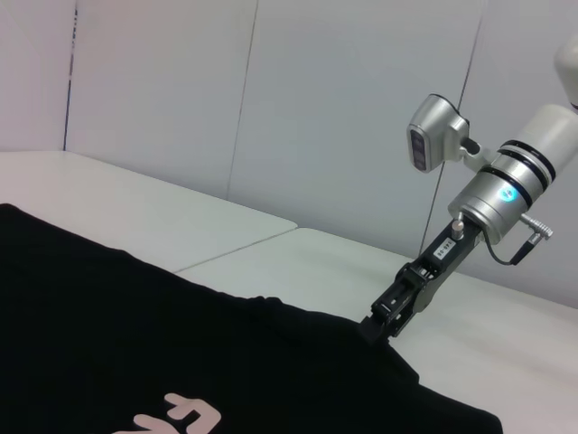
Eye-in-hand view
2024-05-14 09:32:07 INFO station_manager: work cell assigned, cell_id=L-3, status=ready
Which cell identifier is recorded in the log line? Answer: The recorded cell identifier is L-3.
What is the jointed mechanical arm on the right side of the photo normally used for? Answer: Gripping and moving objects
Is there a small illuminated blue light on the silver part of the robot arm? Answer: Yes, a small blue light is visible on the silver part of the arm.
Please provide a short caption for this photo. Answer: Robot arm reaching toward black fabric
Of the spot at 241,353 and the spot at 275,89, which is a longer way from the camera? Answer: Depth comparison of the spot at 241,353 and the spot at 275,89: the farther is the spot at 275,89.
